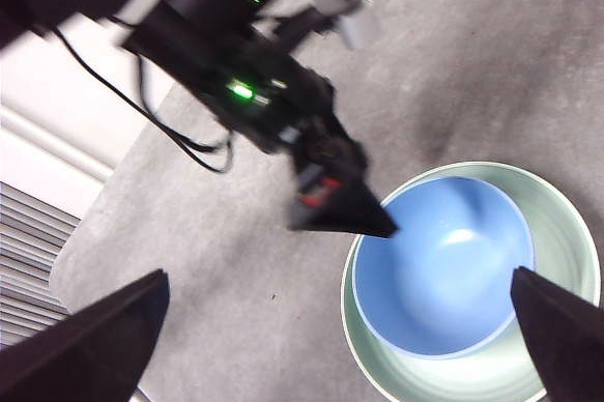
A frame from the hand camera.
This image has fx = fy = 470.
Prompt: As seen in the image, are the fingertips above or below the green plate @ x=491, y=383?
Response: above

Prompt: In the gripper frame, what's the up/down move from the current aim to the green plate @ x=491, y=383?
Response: down 18.4 cm

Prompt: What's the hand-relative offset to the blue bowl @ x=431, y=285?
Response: right 7.5 cm, down 15.6 cm, forward 22.0 cm

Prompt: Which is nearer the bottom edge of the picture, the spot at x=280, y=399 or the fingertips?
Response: the spot at x=280, y=399

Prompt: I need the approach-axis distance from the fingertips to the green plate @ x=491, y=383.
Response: 14.6 cm

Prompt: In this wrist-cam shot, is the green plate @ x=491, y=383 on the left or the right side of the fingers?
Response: right

